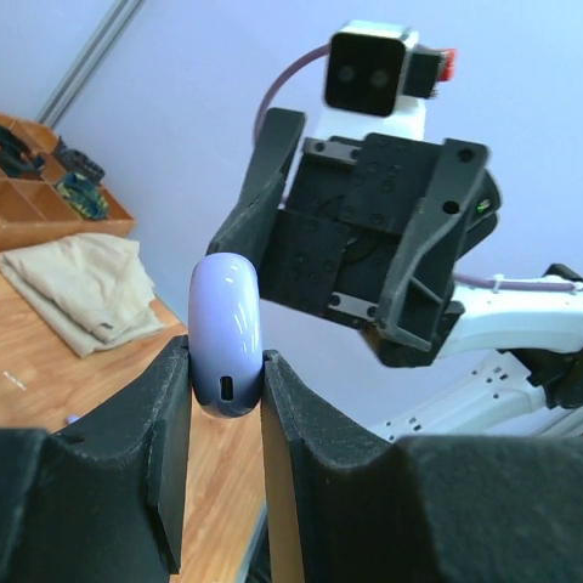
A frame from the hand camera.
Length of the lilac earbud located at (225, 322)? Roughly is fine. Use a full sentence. Measured end to end, the lilac earbud located at (225, 322) is approximately 2 in.
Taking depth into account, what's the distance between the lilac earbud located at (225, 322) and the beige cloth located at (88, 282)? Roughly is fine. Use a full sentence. Measured in 3D, the distance from the lilac earbud located at (225, 322) to the beige cloth located at (88, 282) is 22 in.
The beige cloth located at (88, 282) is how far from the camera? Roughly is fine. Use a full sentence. The distance from the camera to the beige cloth located at (88, 282) is 25 in.
